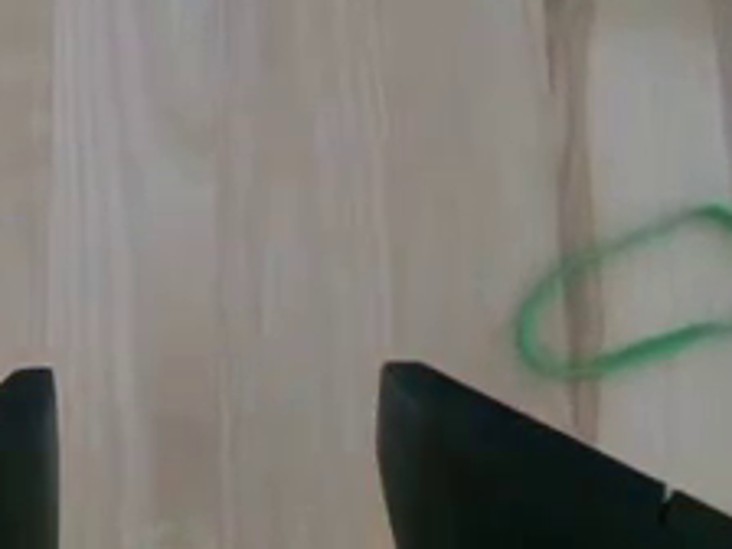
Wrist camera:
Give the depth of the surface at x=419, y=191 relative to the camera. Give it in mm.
Roughly 300 mm.
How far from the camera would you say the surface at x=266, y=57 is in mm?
Roughly 297 mm.
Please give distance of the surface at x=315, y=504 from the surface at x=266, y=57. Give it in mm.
Roughly 122 mm.
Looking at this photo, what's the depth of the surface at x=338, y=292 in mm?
Roughly 291 mm.
